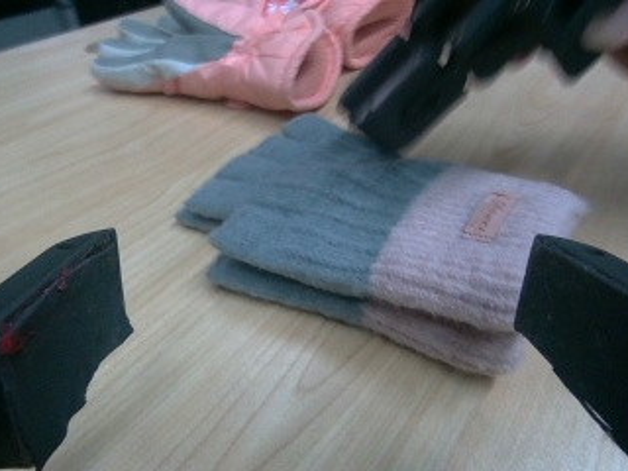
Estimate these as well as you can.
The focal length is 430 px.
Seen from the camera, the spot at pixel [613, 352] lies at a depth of 3 inches.
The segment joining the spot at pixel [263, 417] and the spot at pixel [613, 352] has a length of 4 inches.
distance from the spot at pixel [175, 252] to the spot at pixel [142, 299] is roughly 1 inch
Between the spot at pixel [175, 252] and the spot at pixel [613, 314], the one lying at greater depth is the spot at pixel [175, 252].
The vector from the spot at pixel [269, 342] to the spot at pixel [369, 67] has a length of 5 inches.
